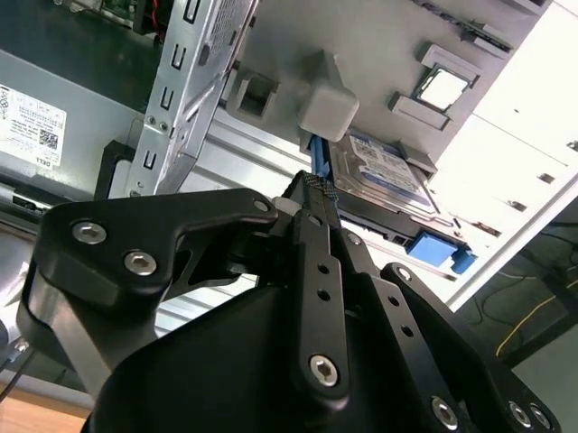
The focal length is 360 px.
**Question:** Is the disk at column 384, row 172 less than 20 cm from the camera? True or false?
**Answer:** false

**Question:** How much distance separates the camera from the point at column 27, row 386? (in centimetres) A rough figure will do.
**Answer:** 156

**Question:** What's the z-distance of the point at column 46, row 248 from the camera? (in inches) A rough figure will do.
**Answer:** 3

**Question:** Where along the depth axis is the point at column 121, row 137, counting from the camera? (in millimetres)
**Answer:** 207

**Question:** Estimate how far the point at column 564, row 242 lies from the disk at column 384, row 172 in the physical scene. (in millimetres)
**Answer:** 1482

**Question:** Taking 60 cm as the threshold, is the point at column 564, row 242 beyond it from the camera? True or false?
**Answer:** true

